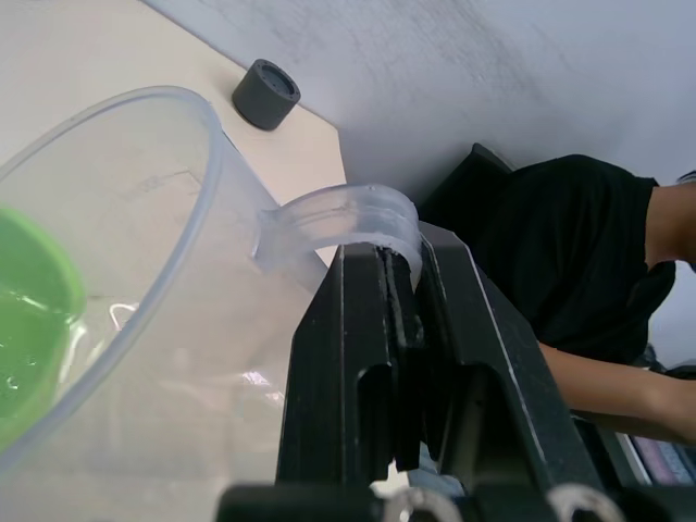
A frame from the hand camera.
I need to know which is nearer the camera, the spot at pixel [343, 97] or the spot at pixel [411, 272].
The spot at pixel [411, 272]

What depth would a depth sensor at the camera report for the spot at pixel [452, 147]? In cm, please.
Roughly 72.0 centimetres

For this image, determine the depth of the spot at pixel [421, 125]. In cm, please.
Roughly 67.0 centimetres

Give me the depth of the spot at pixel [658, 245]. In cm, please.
Roughly 72.1 centimetres

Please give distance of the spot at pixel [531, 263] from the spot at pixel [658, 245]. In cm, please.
Roughly 25.2 centimetres

